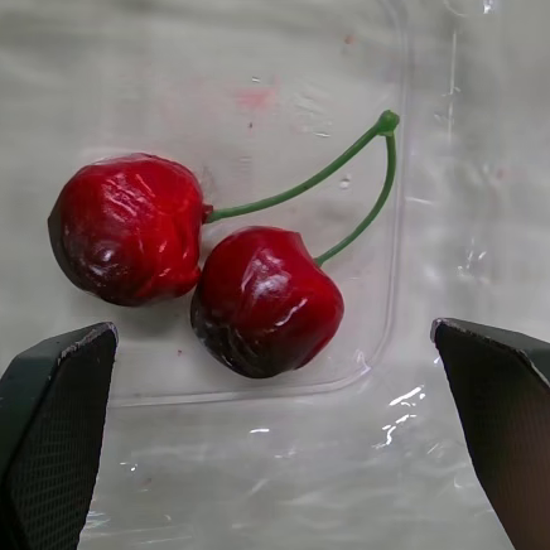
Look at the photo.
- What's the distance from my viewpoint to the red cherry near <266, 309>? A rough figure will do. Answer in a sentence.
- The red cherry near <266, 309> is at a depth of 11cm.
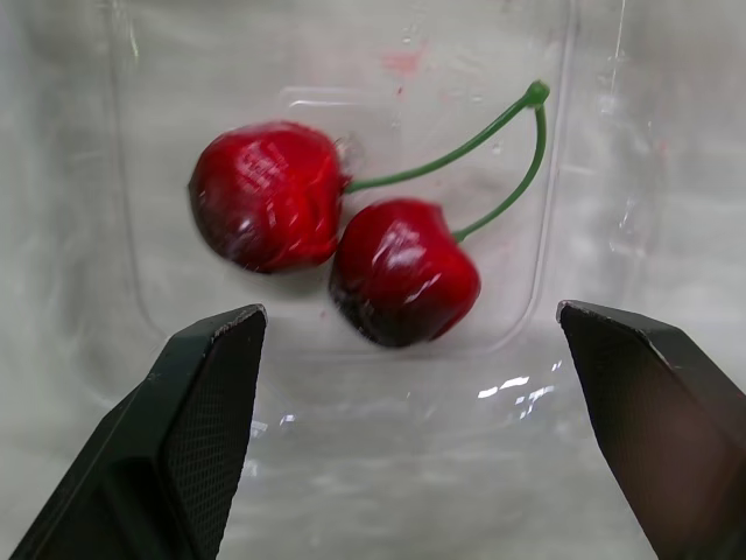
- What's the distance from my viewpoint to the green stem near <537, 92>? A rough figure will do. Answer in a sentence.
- The green stem near <537, 92> is at a depth of 11cm.
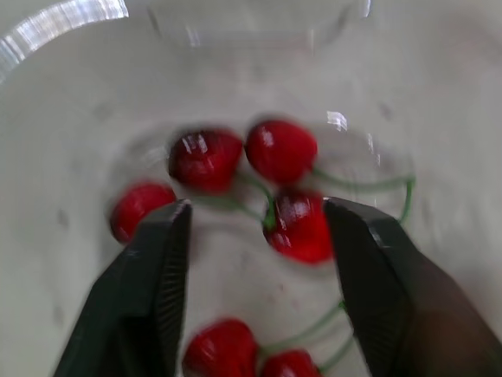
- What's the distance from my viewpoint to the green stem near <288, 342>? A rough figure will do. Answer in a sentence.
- The green stem near <288, 342> is at a depth of 14cm.
